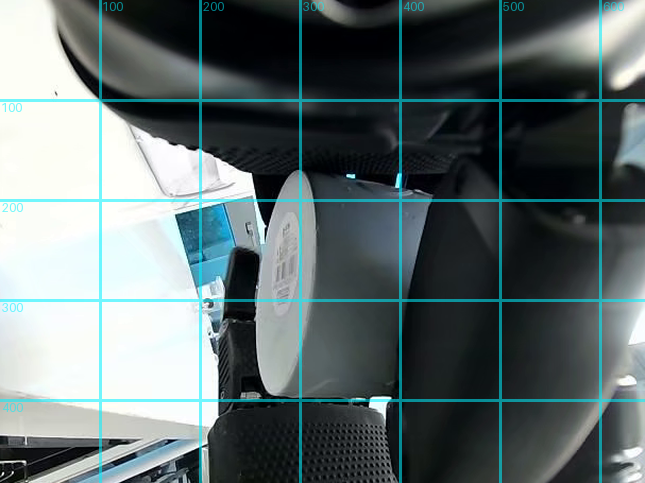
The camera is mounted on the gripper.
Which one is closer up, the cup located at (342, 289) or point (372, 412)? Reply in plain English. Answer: The cup located at (342, 289), it seems.
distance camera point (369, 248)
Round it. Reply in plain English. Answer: I'd estimate 3 inches.
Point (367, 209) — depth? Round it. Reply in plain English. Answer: It's about 3 inches away.
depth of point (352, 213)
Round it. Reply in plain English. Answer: Its depth is about 3 inches.
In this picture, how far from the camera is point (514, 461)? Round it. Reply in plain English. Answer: I'd estimate 2 inches.
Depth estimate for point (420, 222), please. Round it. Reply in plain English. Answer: 3 inches, roughly.
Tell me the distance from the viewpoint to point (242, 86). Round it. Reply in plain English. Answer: Roughly 2 inches from the viewpoint.
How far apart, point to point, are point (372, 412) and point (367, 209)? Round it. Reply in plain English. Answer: Straight line: 5 inches.
